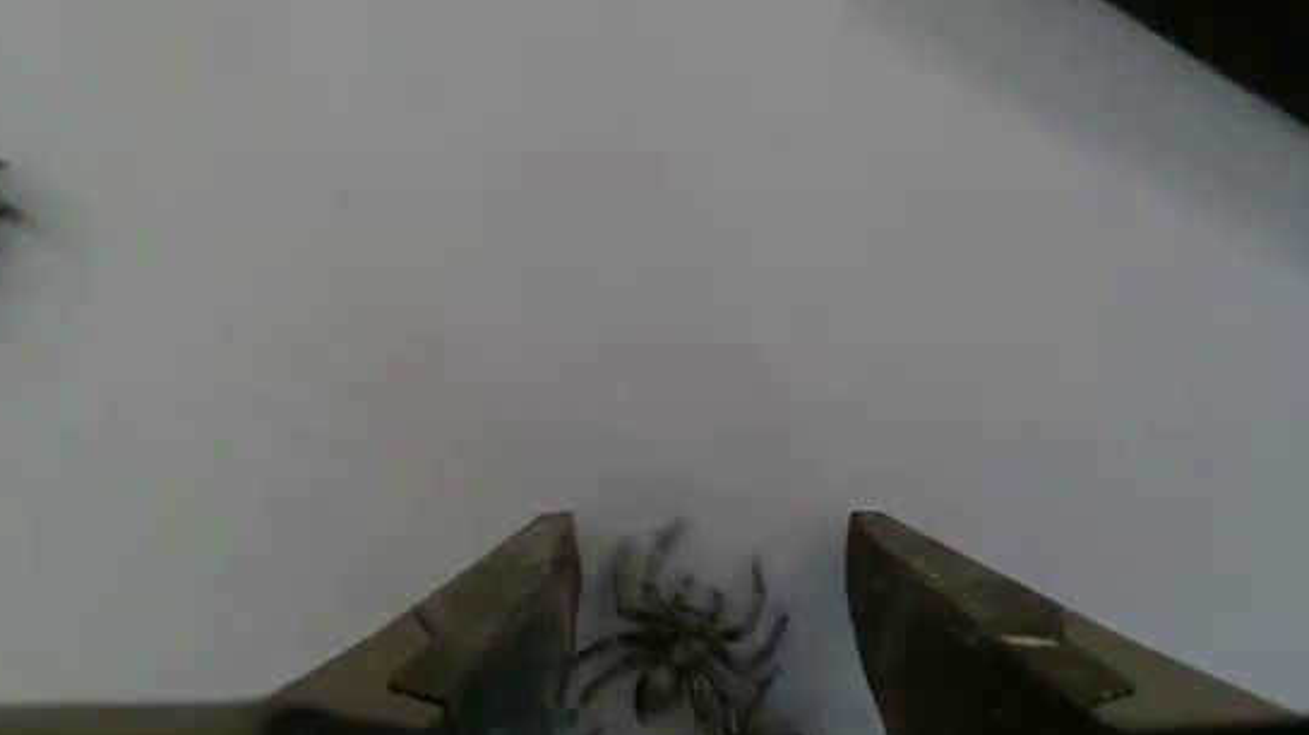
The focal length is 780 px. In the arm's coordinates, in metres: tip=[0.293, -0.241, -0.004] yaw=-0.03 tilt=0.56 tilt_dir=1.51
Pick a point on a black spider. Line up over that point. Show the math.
Black spider: at (680, 644)
Going straight down, the gripper lands at: (707, 558)
Offset right in the picture ≈ -0.004 m
Offset up in the picture ≈ -0.012 m
Picture right, in the arm's axes = (cos(yaw), sin(yaw)) = (cos(-0.03), sin(-0.03)) = (1.000, -0.030)
Picture up, in the arm's axes = (-sin(yaw), cos(yaw)) = (0.030, 1.000)
Move = offset right × picture right + offset up × picture up = -0.004 × (1.000, -0.030) + (-0.012) × (0.030, 1.000) = (-0.004, -0.012) m
Target = tip + move = (0.293, -0.241) + (-0.004, -0.012) = (0.289, -0.253) m
Length of the move = √((-0.004)² + (-0.012)²) = 0.013 m
Lined up before the move (within 0.02 m)? 0.013 < 0.02, so yes
